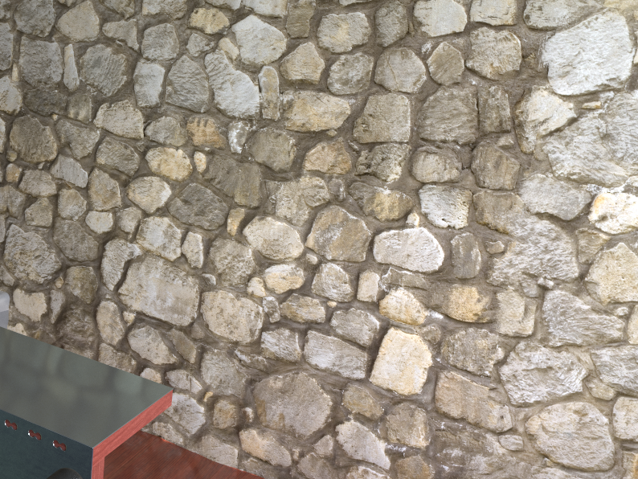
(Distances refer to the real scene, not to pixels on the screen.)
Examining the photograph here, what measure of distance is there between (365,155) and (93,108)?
1.03 m

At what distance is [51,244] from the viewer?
270cm

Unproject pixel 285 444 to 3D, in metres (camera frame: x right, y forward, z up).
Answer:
(-0.11, 2.48, -0.69)

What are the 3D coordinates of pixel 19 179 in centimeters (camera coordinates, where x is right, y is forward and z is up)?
(-115, 269, 23)

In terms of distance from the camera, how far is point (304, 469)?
2476 mm

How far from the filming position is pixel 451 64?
2.00 m

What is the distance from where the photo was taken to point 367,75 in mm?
2095

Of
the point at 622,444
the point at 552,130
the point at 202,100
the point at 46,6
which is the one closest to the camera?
the point at 552,130

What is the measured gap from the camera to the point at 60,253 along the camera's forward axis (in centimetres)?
269

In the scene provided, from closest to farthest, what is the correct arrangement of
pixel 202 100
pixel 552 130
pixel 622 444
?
pixel 552 130, pixel 622 444, pixel 202 100

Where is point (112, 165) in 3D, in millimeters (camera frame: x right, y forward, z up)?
(-743, 2516, 263)

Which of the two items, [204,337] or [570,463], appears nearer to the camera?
[570,463]

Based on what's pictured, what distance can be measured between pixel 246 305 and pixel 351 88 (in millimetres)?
816

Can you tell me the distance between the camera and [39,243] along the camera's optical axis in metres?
2.71

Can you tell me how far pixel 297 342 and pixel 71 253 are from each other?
0.95 m

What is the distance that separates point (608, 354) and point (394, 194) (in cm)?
73

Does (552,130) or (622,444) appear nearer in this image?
(552,130)

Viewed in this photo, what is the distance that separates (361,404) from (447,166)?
823 millimetres

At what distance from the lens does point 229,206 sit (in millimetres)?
2364

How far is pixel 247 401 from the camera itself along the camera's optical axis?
2504 mm

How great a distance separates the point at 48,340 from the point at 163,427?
0.59 meters

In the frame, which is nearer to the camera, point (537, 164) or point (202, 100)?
point (537, 164)

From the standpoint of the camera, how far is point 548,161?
6.43 feet
